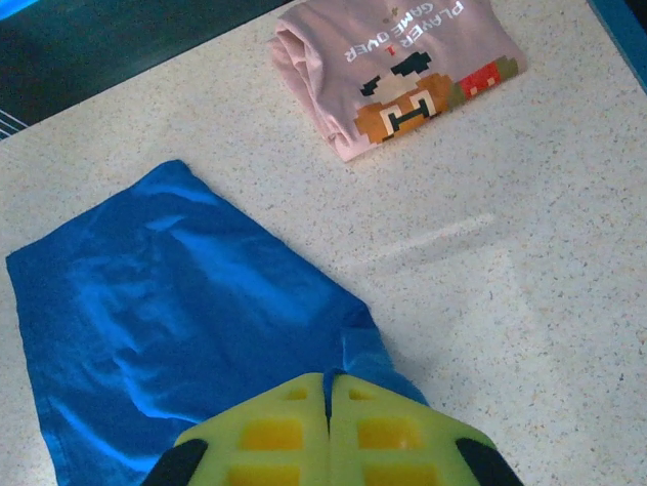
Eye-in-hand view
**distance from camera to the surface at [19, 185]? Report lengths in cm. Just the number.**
60.1

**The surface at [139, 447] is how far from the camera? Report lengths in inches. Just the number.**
16.8

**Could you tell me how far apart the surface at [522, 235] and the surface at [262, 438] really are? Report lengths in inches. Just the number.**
14.6

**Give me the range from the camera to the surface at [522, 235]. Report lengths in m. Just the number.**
0.381

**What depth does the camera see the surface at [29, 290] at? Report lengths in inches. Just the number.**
21.1

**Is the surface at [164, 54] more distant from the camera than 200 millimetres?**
yes

